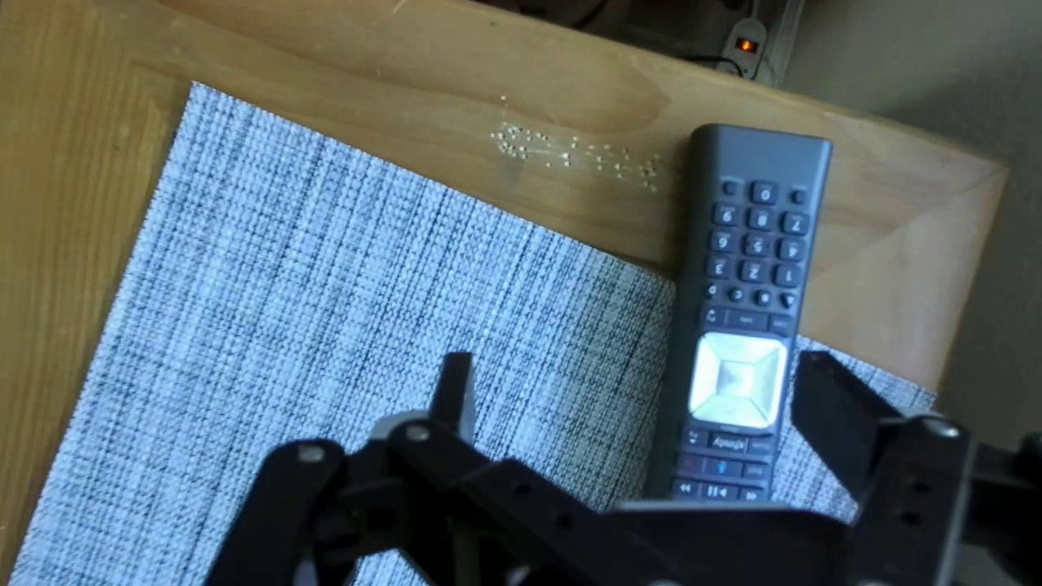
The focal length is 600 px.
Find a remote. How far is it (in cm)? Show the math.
Location: (758, 169)
Endpoints: (674, 309), (797, 325)
Apparent size = sqrt((797 - 674)**2 + (325 - 309)**2) = 124 px
Real size ~ 4.5 cm
Distance = focal length * real size / apparent size = 600 * 4.5 / 124 = 21.8 cm
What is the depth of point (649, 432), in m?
0.256
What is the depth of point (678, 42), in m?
0.832
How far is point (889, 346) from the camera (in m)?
0.253
